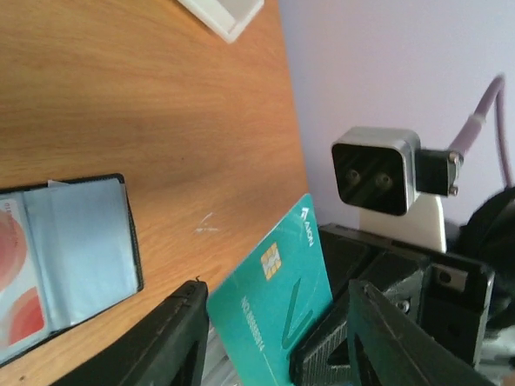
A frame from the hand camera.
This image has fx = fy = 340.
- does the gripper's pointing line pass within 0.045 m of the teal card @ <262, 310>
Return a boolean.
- True
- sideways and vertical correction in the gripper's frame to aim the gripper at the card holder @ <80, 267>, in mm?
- Left: 141 mm, down: 89 mm.
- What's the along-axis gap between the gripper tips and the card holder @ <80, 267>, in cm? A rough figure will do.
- Roughly 11 cm.
